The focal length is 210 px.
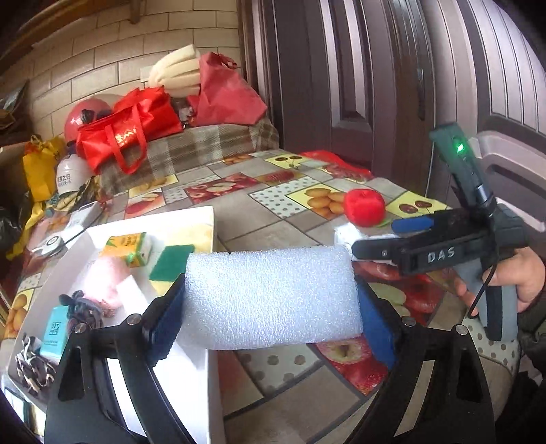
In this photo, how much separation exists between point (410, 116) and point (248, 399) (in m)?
0.639

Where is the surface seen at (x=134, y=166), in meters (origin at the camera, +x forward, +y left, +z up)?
(0.600, 0.470, 0.197)

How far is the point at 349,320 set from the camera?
9.0 cm

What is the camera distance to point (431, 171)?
43.3 cm

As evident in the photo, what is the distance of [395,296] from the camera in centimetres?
18.1

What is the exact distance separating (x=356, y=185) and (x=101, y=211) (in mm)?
617

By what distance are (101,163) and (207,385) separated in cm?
76.6

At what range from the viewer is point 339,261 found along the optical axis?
4.16 inches

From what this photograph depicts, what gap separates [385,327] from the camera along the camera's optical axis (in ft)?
0.216

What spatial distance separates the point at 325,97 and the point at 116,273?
953 mm

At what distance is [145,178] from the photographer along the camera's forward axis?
0.657 m

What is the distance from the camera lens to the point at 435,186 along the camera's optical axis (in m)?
0.481

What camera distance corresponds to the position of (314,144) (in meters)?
0.951

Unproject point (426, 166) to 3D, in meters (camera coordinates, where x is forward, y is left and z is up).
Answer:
(0.431, -0.417, 0.151)

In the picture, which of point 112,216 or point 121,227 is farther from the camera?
point 112,216

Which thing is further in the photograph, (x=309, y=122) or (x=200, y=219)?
(x=309, y=122)

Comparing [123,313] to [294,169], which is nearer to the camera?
[123,313]
